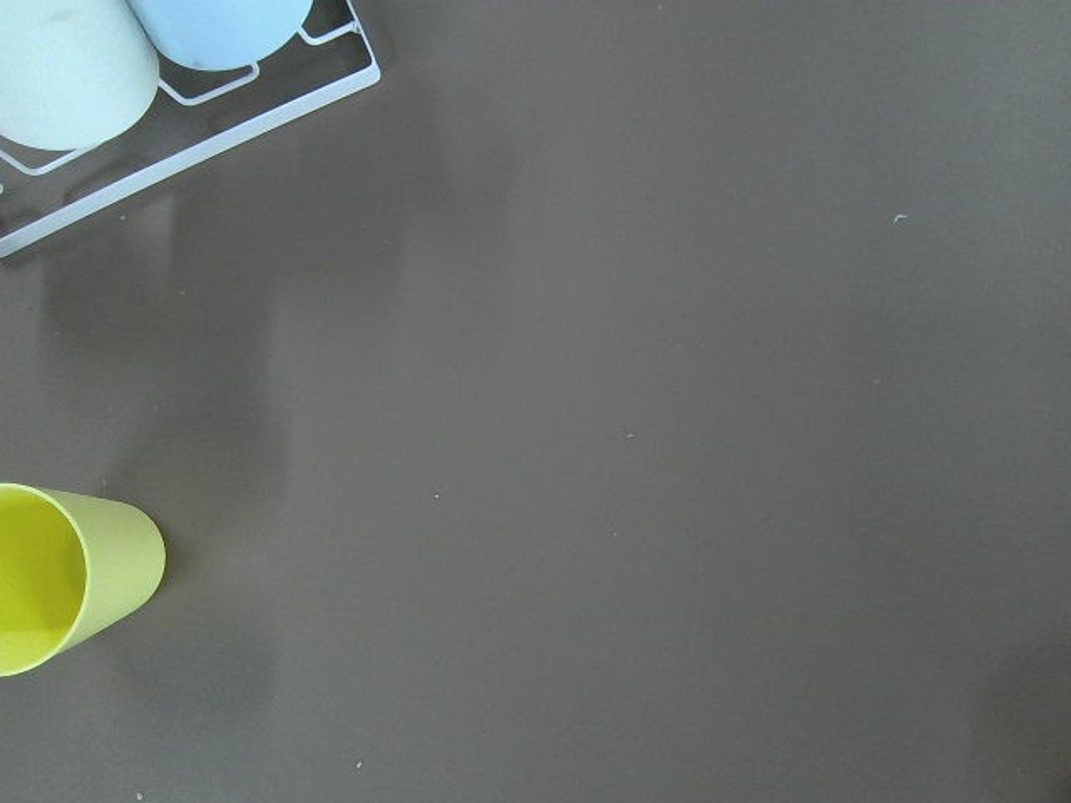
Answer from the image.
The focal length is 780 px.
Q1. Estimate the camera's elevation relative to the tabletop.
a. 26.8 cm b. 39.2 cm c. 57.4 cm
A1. b

